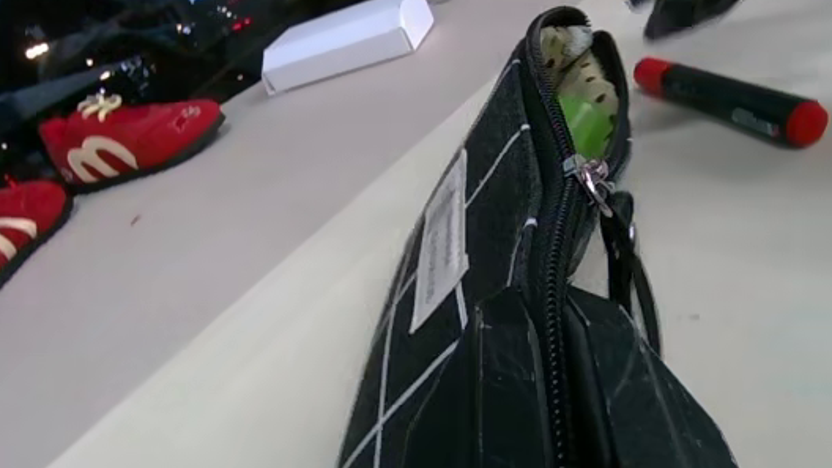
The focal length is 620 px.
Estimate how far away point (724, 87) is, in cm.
27.6
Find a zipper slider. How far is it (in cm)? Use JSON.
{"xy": [590, 172], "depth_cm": 12.8}
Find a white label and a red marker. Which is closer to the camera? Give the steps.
White label: pixel (443, 263), depth ≈ 15.8 cm
Red marker: pixel (782, 117), depth ≈ 24.3 cm
Comparison: 15.8 < 24.3
Answer: white label
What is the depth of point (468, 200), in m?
0.17
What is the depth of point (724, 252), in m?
0.21
